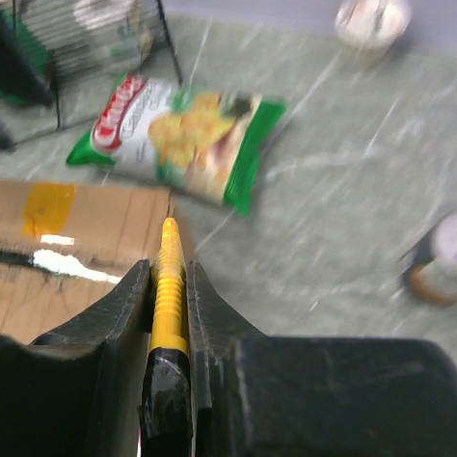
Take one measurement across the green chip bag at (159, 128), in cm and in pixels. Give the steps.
True size ≈ 22.2 cm
Edge pixels: (103, 112), (260, 157)
Size in the image = sqrt((260 - 103)^2 + (157 - 112)^2) = 163 px
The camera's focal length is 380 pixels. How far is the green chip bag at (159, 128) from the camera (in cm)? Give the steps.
Distance = focal length * true size / size in the image = 380 * 22.2 / 163 = 51.8 cm
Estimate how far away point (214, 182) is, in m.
0.465
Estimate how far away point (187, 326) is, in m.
0.108
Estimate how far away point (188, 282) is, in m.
0.119
